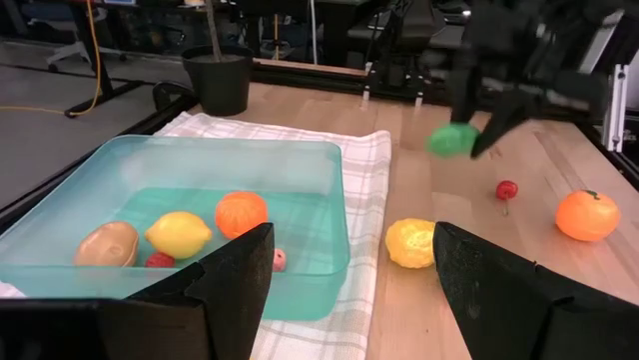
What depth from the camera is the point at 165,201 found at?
37.2cm

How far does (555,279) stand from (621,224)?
1.437ft

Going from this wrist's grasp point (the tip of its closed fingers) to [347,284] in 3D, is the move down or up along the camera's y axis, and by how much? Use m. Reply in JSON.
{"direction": "down", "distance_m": 0.070}

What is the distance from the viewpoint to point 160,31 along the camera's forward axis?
3.37 metres

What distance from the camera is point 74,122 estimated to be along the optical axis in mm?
2167

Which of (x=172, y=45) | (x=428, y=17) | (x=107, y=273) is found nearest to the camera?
(x=107, y=273)

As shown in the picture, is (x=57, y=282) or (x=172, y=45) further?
(x=172, y=45)

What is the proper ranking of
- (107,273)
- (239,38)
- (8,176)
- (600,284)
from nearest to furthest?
(107,273) < (600,284) < (8,176) < (239,38)

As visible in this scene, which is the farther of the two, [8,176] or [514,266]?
[8,176]

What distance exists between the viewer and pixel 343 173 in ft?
1.43

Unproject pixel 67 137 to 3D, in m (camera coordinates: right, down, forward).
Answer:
(-1.598, -0.286, 2.003)

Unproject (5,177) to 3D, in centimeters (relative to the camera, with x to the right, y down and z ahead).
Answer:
(-164.5, -3.0, 166.2)

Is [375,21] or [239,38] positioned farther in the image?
[239,38]

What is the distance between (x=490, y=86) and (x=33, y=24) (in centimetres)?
450.8

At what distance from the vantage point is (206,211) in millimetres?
361

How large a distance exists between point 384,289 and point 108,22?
4033 mm

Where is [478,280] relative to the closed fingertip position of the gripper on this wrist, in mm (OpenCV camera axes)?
(28, 5, -31)

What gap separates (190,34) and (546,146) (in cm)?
362.1

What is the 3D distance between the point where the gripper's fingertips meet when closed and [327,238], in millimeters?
229

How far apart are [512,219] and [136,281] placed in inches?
15.15

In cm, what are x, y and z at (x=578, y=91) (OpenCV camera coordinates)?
(22.8, -8.2, 28.5)

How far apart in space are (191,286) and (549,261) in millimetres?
372

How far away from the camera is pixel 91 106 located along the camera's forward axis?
7.789 ft

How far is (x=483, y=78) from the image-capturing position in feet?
1.15

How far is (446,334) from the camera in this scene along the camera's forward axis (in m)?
0.26

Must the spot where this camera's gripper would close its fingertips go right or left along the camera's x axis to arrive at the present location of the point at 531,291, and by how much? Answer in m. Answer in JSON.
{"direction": "right", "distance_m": 0.030}

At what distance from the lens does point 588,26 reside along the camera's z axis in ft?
0.99
